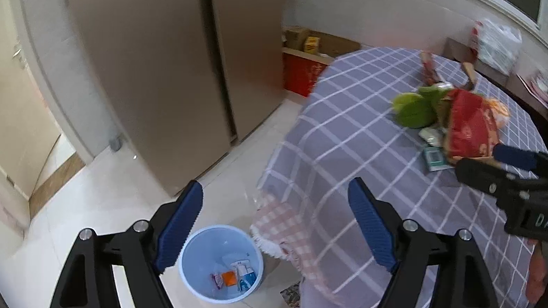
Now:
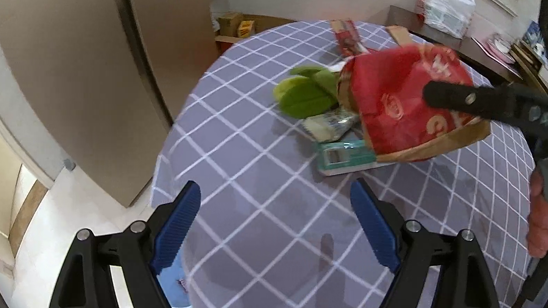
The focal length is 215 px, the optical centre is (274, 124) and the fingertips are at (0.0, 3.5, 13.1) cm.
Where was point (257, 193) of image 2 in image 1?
[385, 175]
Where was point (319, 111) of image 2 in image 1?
[425, 122]
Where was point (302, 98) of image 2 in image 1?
[414, 111]
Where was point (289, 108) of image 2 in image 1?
[405, 117]
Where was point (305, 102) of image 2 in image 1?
[415, 115]
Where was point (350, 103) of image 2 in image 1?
[443, 120]
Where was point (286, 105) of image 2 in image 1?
[402, 115]
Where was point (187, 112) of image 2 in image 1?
[314, 108]
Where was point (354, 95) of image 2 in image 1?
[450, 115]
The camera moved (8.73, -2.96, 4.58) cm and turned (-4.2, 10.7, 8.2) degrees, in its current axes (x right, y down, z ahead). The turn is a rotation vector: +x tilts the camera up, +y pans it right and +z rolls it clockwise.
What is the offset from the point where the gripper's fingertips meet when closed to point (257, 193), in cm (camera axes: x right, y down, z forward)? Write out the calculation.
Same point in image 1: (385, 175)
Lens distortion: too large to triangulate
Depth by eye ≈ 15.3 cm
Right of the camera ≈ -1.3 cm
Down from the camera ≈ 5.1 cm
Offset = (right, down, depth) - fingertips = (-1.3, 5.1, 15.3) - (0.0, 3.5, 13.1) = (-1.3, 1.6, 2.2) cm
Between the fingers? no
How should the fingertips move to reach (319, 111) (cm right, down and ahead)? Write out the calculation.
Same point in image 1: (425, 122)
Lens distortion: too large to triangulate
Depth by eye ≈ 19.3 cm
Right of the camera = (x - centre x) · depth / focal length = (319 - 274) · 19.3 / 215 = 4.0 cm
Down from the camera = (y - centre y) · depth / focal length = (111 - 124) · 19.3 / 215 = -1.2 cm
Offset = (right, down, depth) - fingertips = (4.0, -1.2, 19.3) - (0.0, 3.5, 13.1) = (4.0, -4.7, 6.2) cm
Between the fingers? no
